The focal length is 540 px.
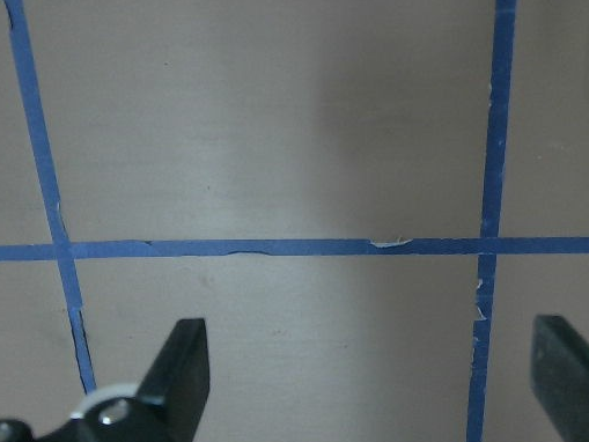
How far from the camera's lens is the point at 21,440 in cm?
9.7

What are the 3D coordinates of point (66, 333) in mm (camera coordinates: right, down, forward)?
(-137, 68, 339)

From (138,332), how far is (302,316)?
100mm

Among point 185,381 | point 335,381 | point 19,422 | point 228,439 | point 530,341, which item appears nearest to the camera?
point 19,422

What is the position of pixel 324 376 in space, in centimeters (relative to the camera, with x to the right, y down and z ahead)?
(1.8, 9.3, 32.8)

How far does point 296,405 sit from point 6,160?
218 mm

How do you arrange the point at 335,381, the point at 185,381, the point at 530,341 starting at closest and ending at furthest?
the point at 185,381, the point at 530,341, the point at 335,381

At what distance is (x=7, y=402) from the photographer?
14.28 inches

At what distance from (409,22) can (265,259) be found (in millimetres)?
147

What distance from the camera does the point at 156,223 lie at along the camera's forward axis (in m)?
0.31

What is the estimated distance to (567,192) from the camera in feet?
0.90

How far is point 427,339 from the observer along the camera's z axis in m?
0.31

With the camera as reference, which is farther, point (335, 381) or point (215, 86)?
point (335, 381)

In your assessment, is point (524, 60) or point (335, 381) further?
point (335, 381)

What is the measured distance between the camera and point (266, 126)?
280mm

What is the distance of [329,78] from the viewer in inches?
10.55

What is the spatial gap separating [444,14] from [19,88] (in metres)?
0.22

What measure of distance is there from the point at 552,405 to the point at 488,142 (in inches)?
6.65

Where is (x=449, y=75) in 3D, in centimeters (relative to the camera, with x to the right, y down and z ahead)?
(7.7, -7.2, 26.1)

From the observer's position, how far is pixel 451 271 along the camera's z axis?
0.30 m

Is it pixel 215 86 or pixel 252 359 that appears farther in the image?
pixel 252 359

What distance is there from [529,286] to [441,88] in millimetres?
122

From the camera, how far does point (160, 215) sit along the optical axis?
30.5cm
